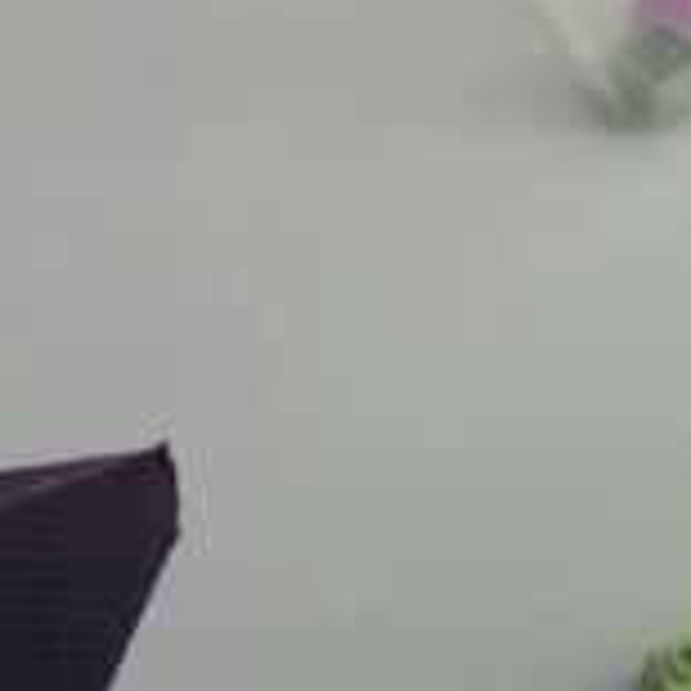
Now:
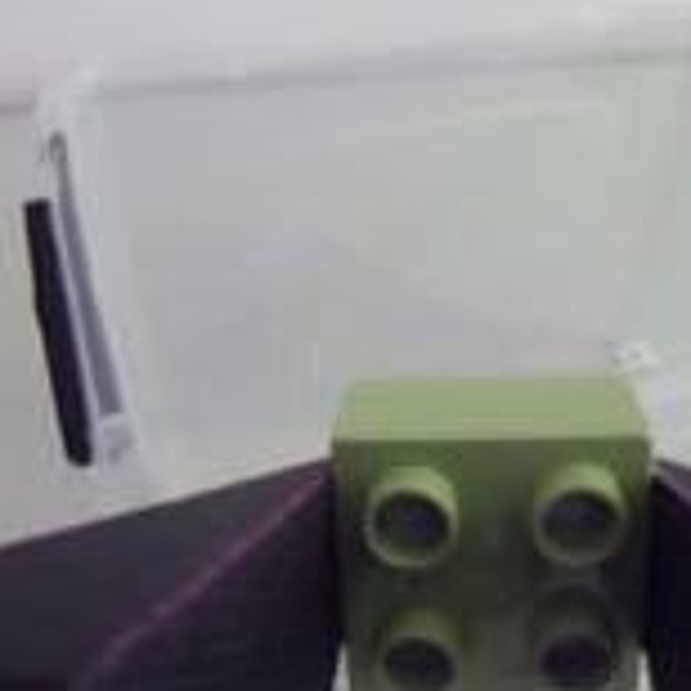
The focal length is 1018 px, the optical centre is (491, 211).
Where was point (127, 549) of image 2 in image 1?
on the gripper
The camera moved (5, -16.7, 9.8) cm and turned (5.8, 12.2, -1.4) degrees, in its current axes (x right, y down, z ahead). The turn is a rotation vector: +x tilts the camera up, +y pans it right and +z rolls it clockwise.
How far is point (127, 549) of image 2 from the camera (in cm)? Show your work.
Same point in image 1: it moves with the camera, so can't triangulate
Estimated depth ≈ 6.6 cm
